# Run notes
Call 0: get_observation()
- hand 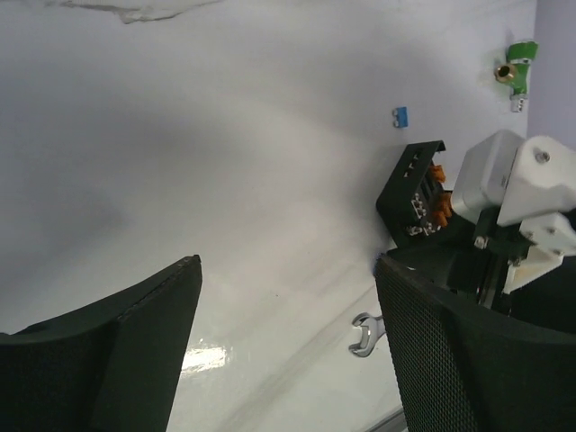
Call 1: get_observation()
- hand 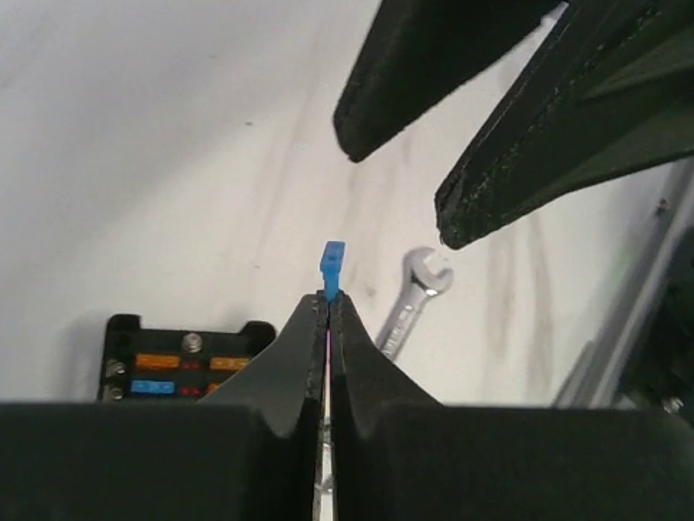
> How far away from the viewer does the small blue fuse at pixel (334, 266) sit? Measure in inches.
5.8 inches.
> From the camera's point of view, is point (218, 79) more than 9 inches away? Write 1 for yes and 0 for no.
1
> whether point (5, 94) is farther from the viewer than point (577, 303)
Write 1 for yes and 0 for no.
0
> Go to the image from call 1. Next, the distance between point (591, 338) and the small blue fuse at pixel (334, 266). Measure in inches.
12.8 inches.
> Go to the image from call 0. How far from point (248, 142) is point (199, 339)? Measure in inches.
4.6 inches.
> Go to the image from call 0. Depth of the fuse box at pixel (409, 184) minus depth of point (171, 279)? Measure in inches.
7.4 inches.
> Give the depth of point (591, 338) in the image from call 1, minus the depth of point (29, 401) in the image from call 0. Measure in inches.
14.1 inches.
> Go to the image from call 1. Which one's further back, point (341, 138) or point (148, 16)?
Point (148, 16).
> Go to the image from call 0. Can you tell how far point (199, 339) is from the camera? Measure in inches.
7.7 inches.
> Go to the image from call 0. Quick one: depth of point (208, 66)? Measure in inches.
7.5 inches.
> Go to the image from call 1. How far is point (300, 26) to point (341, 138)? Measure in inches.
14.0 inches.
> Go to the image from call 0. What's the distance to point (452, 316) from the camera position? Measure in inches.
3.3 inches.
